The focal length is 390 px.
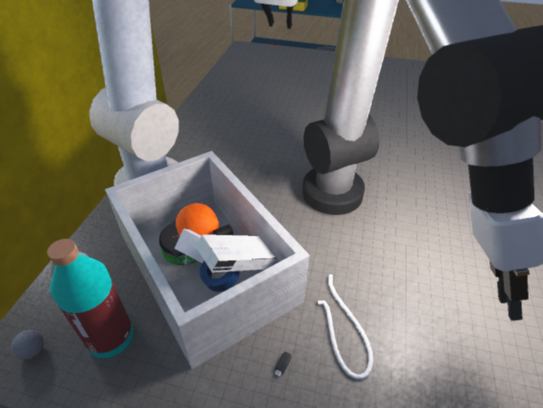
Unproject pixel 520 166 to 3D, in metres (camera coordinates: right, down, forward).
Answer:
(0.247, -0.038, 0.388)

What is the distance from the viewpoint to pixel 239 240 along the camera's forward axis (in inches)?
22.42

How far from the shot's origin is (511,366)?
564mm

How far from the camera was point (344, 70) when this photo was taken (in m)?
0.60

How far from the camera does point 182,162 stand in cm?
70.8

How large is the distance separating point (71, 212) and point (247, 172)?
67.7cm

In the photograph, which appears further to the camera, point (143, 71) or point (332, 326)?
point (143, 71)

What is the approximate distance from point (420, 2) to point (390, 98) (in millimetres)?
757

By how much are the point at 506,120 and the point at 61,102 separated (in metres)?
1.12

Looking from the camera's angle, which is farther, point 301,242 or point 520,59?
point 301,242

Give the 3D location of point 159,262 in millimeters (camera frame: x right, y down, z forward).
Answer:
(-199, 103, 691)

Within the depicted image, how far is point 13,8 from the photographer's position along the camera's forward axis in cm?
90.5

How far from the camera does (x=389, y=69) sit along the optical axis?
1.27 m

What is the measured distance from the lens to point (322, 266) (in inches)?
27.21

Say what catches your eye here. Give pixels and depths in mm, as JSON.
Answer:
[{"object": "ball", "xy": [27, 344], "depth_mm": 545}, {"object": "box", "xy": [234, 252], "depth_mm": 534}, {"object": "plug", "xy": [282, 363], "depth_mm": 558}]

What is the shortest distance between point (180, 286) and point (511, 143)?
1.683ft

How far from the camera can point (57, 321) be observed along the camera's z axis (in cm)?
60.9

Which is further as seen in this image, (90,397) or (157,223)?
(157,223)
